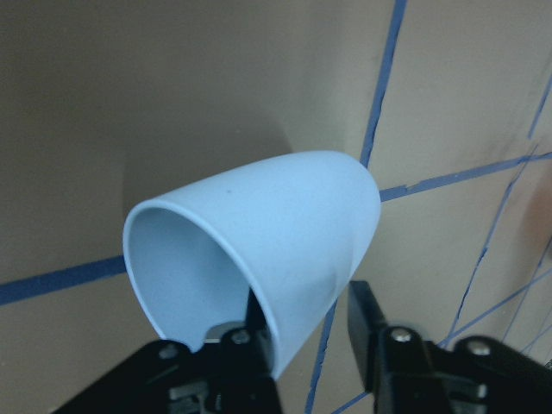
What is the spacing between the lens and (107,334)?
0.20m

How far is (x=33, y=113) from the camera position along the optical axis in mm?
141

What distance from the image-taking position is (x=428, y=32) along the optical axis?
0.25m

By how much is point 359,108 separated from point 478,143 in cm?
16.0

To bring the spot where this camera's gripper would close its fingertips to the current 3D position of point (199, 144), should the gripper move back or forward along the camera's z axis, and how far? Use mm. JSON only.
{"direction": "forward", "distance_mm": 26}

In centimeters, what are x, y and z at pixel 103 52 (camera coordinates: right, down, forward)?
(-6.5, -5.6, 14.6)

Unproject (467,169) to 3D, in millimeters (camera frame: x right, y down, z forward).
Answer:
(160, -31, 351)

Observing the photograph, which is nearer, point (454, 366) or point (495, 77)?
point (454, 366)

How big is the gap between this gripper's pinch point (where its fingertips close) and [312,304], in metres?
0.02

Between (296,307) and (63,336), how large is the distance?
4.77 inches

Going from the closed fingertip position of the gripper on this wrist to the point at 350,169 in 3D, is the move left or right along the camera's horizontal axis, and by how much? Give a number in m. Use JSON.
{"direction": "right", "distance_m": 0.019}

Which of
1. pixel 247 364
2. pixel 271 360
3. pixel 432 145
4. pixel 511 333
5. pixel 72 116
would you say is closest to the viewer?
pixel 247 364

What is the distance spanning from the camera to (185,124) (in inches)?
6.97

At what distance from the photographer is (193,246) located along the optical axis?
0.580 feet

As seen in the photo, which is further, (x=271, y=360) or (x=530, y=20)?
(x=530, y=20)

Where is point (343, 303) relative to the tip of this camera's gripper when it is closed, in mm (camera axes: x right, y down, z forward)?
(37, 39, 161)

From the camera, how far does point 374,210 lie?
0.614 feet

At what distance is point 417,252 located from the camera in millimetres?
360

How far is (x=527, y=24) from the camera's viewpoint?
0.31 m

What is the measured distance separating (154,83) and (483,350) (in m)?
0.15

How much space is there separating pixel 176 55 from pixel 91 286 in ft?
0.36

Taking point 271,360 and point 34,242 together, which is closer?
point 271,360

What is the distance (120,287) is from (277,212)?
101 mm

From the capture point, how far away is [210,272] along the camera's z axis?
18.2 centimetres

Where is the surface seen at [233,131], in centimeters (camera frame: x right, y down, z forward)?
(-2.4, -3.5, 19.3)

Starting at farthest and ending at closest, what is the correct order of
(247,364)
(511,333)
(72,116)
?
(511,333) → (72,116) → (247,364)
